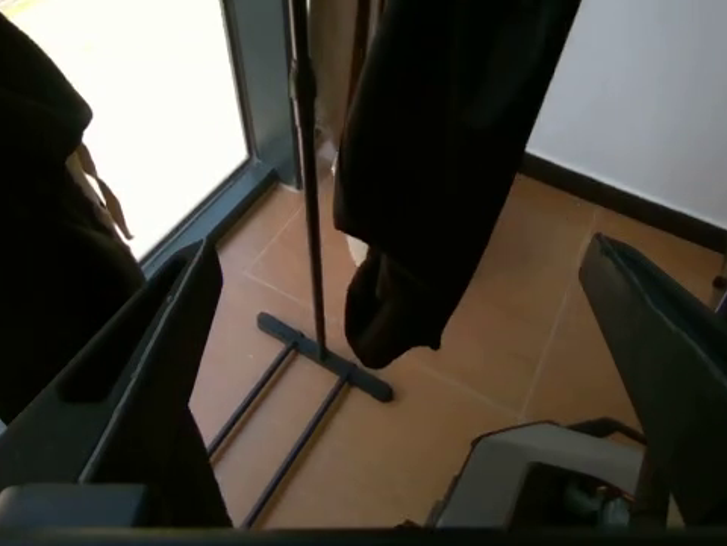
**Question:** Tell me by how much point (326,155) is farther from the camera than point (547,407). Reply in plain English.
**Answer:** The depth of point (326,155) minus the depth of point (547,407) comes out to 50.2 centimeters.

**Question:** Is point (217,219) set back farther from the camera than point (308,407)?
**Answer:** Yes

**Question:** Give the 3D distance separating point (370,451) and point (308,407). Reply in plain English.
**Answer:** Straight-line distance, point (370,451) to point (308,407): 17.7 centimeters.

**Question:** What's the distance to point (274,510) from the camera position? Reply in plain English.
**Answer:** Along the camera's viewing axis, point (274,510) is 103.1 centimeters out.

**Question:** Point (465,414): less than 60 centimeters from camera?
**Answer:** No

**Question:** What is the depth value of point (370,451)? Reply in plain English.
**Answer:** Point (370,451) sits 110.5 centimeters from the camera.

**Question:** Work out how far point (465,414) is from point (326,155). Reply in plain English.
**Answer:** The Euclidean distance from point (465,414) to point (326,155) measures 97.3 centimeters.

